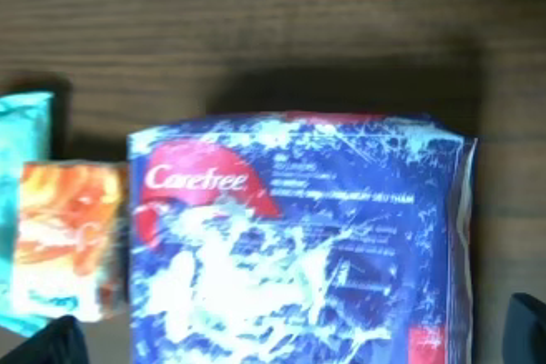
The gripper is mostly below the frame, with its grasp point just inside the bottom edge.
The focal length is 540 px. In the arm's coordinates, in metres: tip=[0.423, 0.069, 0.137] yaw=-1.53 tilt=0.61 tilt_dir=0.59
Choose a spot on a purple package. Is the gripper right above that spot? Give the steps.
Purple package: pixel (302, 300)
Going straight down, the gripper lands at: (369, 283)
Gap right in the image ~ -0.022 m
Gap up in the image ~ -0.007 m
Image right, in the arm's axes = (cos(yaw), sin(yaw)) = (cos(-1.53), sin(-1.53)) = (0.041, -0.999)
Image up, in the arm's axes = (-sin(yaw), cos(yaw)) = (0.999, 0.041)
Move = gap right * image right + gap up * image up = -0.022 * (0.041, -0.999) + (-0.007) * (0.999, 0.041) = (-0.008, 0.022) m
Goal = tip + move = (0.423, 0.069) + (-0.008, 0.022) = (0.415, 0.091) m
Length of the move = sqrt((-0.008)**2 + 0.022**2) = 0.023 m
Lined up (within 0.02 m)? 0.023 >= 0.02, so no
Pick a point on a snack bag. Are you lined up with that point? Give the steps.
Snack bag: pixel (73, 191)
Going straight down, the gripper lands at: (369, 283)
Gap right in the image ~ -0.143 m
Gap up in the image ~ 0.029 m
Image right, in the arm's axes = (cos(yaw), sin(yaw)) = (cos(-1.53), sin(-1.53)) = (0.041, -0.999)
Image up, in the arm's axes = (-sin(yaw), cos(yaw)) = (0.999, 0.041)
Move = gap right * image right + gap up * image up = -0.143 * (0.041, -0.999) + 0.029 * (0.999, 0.041) = (0.023, 0.144) m
Goal = tip + move = (0.423, 0.069) + (0.023, 0.144) = (0.446, 0.213) m
Length of the move = sqrt(0.023**2 + 0.144**2) = 0.146 m
Lined up (within 0.02 m)? 0.146 >= 0.02, so no
